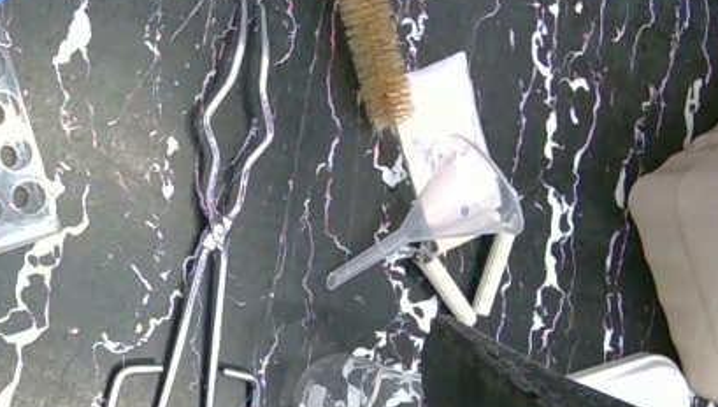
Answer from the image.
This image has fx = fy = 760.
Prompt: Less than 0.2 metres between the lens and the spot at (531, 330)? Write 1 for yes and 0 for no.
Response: 0

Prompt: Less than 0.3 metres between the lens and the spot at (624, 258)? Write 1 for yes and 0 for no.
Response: 0

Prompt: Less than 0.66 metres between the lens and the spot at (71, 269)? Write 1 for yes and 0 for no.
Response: 1

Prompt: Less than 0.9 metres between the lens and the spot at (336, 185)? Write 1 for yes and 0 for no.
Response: 1

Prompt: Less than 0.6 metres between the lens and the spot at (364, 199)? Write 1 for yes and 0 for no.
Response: 1

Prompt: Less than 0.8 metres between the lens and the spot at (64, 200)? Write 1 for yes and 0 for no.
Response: 1

